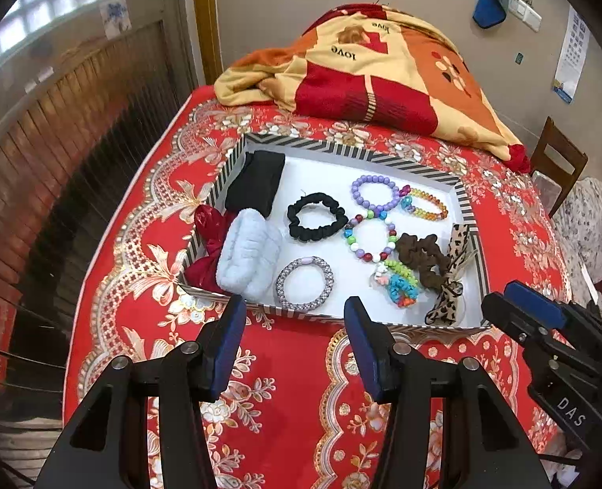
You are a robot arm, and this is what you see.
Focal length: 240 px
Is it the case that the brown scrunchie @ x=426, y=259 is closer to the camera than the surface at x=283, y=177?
Yes
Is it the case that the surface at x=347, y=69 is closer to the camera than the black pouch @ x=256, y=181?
No
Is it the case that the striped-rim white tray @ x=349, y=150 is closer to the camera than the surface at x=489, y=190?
Yes
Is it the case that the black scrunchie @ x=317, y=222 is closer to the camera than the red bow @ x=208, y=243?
No
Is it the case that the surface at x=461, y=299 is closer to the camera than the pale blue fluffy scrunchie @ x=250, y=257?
No
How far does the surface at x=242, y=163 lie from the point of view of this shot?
12.5 inches
